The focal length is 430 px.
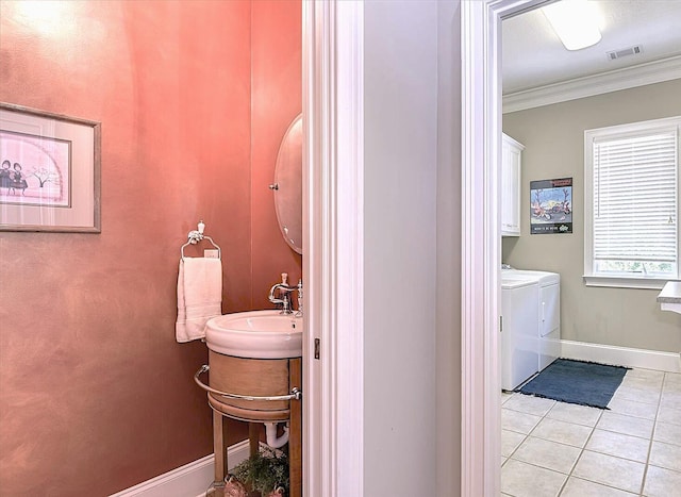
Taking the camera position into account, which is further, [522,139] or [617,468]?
[522,139]

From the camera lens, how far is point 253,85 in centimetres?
227

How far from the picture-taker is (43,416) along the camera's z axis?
159 cm

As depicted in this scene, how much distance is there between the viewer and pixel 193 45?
2023mm

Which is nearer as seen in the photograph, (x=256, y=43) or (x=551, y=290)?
(x=256, y=43)

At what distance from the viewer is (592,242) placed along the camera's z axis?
425 cm

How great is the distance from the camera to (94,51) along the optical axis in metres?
1.71

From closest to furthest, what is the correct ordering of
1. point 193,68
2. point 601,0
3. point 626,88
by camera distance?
point 193,68 < point 601,0 < point 626,88

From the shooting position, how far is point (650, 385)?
11.6ft

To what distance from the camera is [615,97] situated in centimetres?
413

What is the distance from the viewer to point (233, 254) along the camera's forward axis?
2.21 metres

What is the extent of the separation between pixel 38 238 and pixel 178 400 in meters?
0.92

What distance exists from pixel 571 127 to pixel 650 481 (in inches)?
132

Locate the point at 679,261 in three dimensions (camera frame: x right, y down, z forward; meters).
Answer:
(3.02, 0.11, 3.83)

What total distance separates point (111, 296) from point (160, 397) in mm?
512

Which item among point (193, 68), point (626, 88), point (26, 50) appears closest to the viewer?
point (26, 50)

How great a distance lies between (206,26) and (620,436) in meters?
3.27

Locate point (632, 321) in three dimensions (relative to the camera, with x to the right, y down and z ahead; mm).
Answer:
(2761, 694, 4062)

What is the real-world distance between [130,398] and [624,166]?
448 centimetres

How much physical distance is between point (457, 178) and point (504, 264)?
11.6ft

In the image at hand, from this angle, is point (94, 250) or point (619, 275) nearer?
point (94, 250)

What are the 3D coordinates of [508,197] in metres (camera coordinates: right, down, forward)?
(1.68, -0.51, 4.30)

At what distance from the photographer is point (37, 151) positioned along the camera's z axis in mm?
1584
